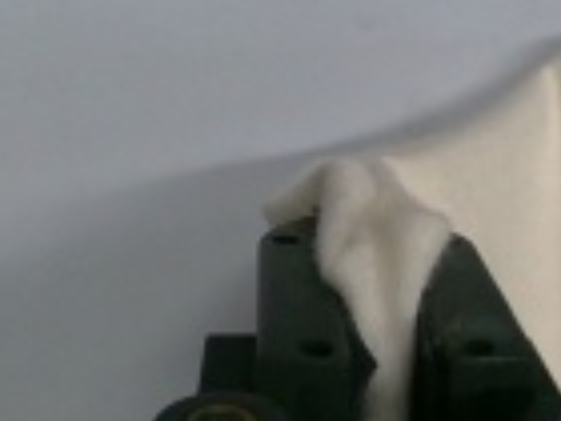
Query: Which of these two is further from the camera: pixel (198, 250), the cloth near (374, 326)?
Result: Pixel (198, 250).
Query: How far from the camera would you say pixel (70, 286) is? Give it in m. A rough figure will do.
Result: 0.13m.
Query: Please report the distance between the lens and pixel (342, 202). Give it in m. A rough figure will do.
Result: 0.11m.
Query: how far away is pixel (410, 222) from the camera in this shot
Give it in m. A rough figure will do.
Result: 0.10m.
Query: the camera and pixel (198, 306) more than 0.24m apart?
Result: No.
